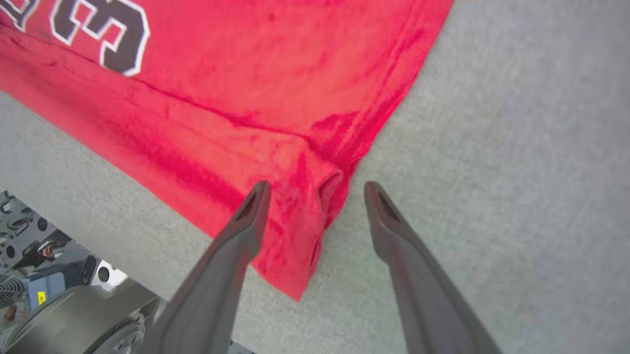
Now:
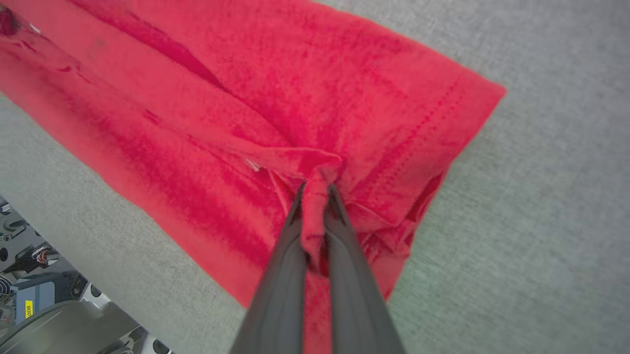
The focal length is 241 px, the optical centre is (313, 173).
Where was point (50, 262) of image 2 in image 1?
[56, 255]
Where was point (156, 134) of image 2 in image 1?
[139, 115]
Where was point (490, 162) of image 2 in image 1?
[421, 114]
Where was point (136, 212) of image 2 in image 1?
[130, 185]
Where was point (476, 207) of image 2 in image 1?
[411, 153]
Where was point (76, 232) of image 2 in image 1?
[79, 210]
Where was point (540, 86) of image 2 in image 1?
[461, 45]
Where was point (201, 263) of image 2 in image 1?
[189, 222]
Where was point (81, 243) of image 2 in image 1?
[85, 219]
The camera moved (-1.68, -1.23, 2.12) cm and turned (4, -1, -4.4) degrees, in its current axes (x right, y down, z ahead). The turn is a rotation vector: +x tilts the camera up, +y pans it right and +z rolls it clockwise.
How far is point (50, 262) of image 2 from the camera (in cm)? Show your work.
Same point in image 1: (56, 255)
Lens distortion: too large to triangulate
Estimated depth: about 39.9 cm
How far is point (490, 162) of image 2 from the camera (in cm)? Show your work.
Same point in image 1: (421, 114)
Lens distortion: small
Corrected for the turn = (421, 114) rotated by (-4, 1, 4.4) degrees = (428, 140)
Shift in x = 428 - 490 = -62 px
Pixels from centre = 428 - 313 = 115 px
Depth = (focal length * move right - pixels from centre * move ahead) / shift = (241 * (-1.68) - 115 * 2.12) / (-62) = (-404.88 - 243.8) / (-62) = -648.68 / (-62) = 10.5 cm
